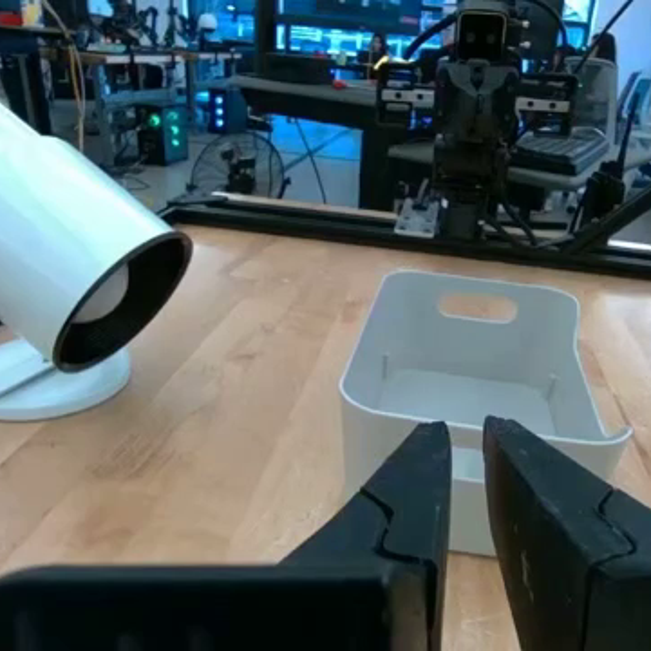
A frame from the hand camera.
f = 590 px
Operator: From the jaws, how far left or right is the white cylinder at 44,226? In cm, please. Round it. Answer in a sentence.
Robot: With respect to the gripper tips, the lateral displacement of the white cylinder at 44,226 is 21 cm to the left.
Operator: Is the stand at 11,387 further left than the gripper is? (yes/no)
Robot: yes
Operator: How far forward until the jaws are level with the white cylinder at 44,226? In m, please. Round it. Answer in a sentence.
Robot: Along the gripper's pointing direction, the white cylinder at 44,226 lies ahead of the fingertips by 0.22 m.
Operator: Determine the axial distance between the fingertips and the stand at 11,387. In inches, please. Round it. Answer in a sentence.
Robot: Along the tool axis, the stand at 11,387 sits beyond the tool tip by 9 in.
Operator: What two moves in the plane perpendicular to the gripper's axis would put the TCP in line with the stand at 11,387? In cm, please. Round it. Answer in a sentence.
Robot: Move the gripper 26 cm to the left and 10 cm down.
